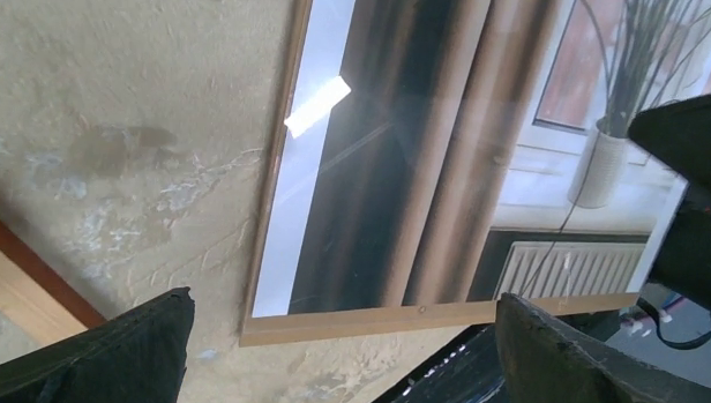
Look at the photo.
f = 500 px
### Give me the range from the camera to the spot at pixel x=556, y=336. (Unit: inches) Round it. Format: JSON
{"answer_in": 4}

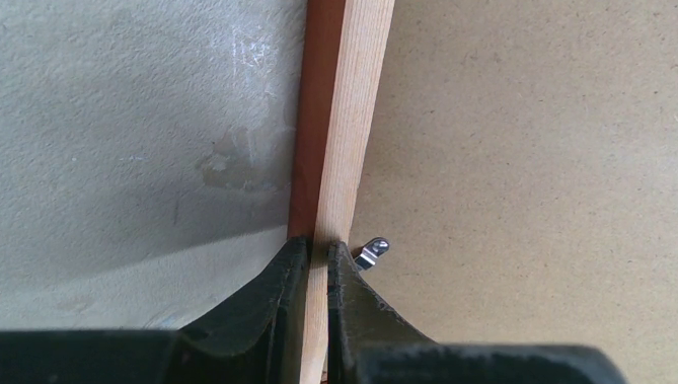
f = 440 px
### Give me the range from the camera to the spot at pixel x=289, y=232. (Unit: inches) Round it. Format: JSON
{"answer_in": 6}

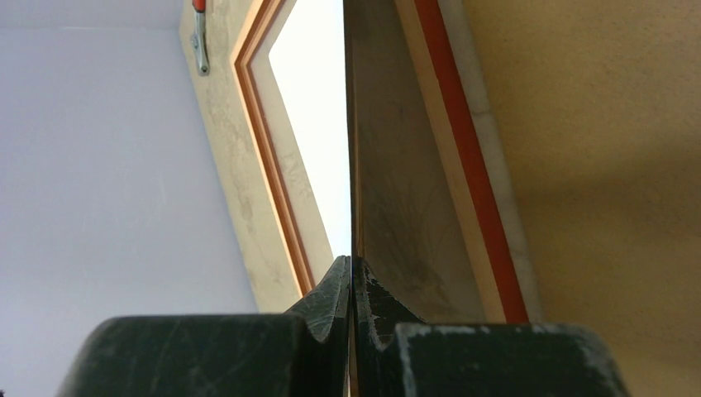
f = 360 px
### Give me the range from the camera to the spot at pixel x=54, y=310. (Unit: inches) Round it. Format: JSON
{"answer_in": 25}

